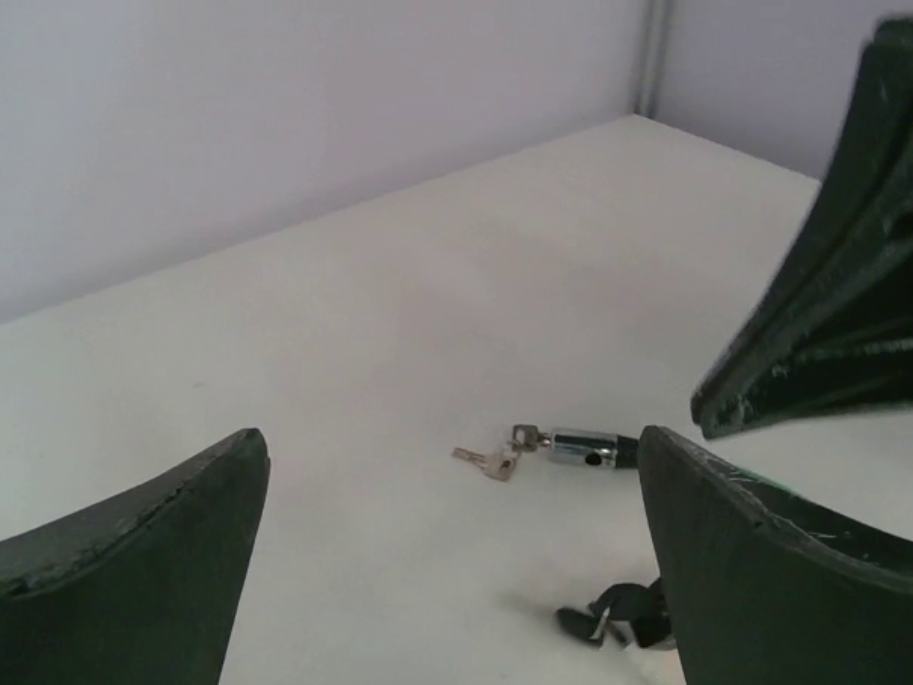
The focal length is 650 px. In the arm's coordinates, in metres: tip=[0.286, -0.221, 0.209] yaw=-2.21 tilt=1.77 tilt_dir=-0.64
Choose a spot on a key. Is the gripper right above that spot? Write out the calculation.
Key: at (497, 463)
Going straight down, the gripper lands: below the image
Offset right in the image ≈ 0.020 m
Offset up in the image ≈ 0.167 m
Image right, in the arm's axes = (cos(yaw), sin(yaw)) = (cos(-2.21), sin(-2.21)) = (-0.597, -0.803)
Image up, in the arm's axes = (-sin(yaw), cos(yaw)) = (0.803, -0.597)
Move = offset right × image right + offset up × image up = 0.020 × (-0.597, -0.803) + 0.167 × (0.803, -0.597) = (0.122, -0.116) m
New position = tip + move = (0.286, -0.221) + (0.122, -0.116) = (0.408, -0.337) m
Distance to move = √(0.122² + (-0.116)²) = 0.168 m
Lined up (within 0.02 m)? 0.168 ≥ 0.02, so no
